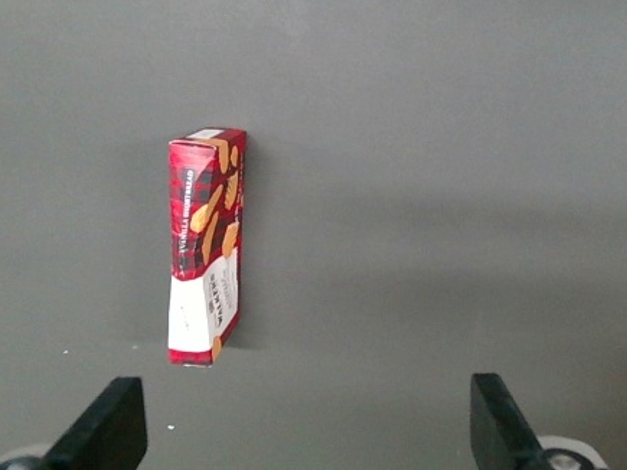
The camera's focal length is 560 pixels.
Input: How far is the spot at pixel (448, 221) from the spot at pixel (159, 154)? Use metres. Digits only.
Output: 0.290
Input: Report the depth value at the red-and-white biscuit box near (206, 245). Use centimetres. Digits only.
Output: 49.4
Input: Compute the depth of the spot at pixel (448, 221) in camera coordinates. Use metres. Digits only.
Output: 0.546
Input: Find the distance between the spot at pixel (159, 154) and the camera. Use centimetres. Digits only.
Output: 54.7
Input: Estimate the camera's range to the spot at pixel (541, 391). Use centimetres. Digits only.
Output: 61.0
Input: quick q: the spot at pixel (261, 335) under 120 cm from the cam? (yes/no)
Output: yes
